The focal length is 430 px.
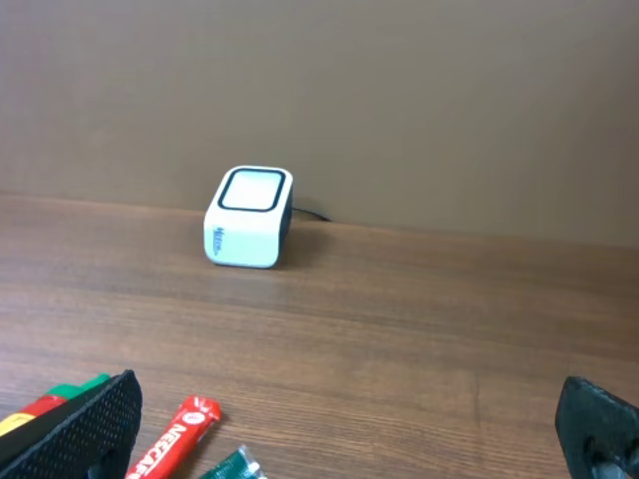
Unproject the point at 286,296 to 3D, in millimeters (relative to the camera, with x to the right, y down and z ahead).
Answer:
(-34, 61, 466)

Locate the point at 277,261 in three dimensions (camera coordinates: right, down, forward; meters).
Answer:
(-0.050, 0.027, 0.533)

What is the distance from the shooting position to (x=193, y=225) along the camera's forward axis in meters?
0.63

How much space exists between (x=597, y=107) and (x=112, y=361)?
1.973ft

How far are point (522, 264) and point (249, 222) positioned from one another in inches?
13.57

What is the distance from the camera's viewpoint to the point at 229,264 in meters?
0.52

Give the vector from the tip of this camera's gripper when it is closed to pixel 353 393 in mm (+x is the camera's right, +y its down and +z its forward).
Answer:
(21, 88, 247)

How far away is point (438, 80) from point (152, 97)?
1.283 ft

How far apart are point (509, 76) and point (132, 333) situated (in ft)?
1.67

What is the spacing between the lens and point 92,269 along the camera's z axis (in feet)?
1.68

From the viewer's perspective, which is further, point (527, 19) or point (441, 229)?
point (441, 229)

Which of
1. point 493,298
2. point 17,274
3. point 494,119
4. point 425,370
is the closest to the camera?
point 425,370

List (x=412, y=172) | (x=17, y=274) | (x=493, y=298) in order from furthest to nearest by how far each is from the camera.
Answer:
(x=412, y=172) > (x=17, y=274) > (x=493, y=298)

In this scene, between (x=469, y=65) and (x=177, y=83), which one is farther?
(x=177, y=83)

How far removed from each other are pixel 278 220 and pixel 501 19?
354 mm

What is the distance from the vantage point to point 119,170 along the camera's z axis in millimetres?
677

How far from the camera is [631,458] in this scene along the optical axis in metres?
0.07

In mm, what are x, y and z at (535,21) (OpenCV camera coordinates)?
(254, -256, 487)

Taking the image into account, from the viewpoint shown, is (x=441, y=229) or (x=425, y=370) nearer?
(x=425, y=370)

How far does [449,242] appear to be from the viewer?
23.04 inches

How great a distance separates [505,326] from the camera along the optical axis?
419mm

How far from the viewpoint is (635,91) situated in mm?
497

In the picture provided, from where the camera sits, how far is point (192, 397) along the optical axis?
0.33 meters

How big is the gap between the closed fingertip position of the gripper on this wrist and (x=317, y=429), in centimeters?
23.9

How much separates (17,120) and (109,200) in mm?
169

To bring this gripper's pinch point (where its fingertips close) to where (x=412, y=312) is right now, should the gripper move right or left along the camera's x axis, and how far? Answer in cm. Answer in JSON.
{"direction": "right", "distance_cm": 9.0}

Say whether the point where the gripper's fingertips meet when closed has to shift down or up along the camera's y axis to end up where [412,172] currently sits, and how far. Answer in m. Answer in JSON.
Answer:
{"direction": "up", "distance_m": 0.128}
